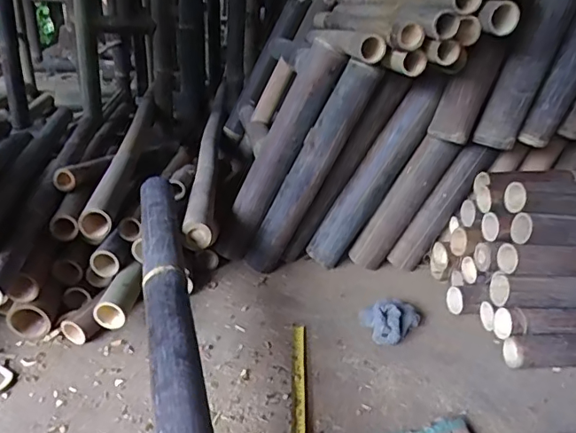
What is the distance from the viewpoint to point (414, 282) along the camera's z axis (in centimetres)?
115.3

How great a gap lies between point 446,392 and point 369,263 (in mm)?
373

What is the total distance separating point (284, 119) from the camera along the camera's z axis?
1044mm

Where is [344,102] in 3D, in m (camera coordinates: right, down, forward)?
(0.105, -0.213, 0.971)

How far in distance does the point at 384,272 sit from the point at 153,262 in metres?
0.55

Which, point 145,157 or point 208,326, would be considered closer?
point 208,326

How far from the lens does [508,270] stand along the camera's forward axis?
3.188 ft

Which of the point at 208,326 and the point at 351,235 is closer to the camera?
the point at 208,326

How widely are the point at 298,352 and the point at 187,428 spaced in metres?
0.38

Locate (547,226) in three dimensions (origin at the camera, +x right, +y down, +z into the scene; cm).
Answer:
(46.1, 1.8, 93.8)

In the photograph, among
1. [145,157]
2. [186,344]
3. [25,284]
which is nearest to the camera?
[186,344]

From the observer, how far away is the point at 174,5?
5.819ft

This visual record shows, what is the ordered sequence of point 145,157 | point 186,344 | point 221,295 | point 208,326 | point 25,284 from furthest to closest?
point 145,157 > point 221,295 > point 208,326 > point 25,284 > point 186,344

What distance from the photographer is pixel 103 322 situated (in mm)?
857

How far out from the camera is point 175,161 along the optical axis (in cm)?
132.1

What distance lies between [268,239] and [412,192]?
1.045 ft

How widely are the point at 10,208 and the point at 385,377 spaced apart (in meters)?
0.76

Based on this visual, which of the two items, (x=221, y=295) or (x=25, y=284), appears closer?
(x=25, y=284)

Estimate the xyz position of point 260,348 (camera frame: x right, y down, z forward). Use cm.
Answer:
(-4.8, 23.4, 91.1)

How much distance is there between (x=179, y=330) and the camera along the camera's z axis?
666 mm

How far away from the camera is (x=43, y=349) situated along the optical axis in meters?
0.87

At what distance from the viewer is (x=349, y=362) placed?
0.89 metres

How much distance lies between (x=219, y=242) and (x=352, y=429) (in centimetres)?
50.1
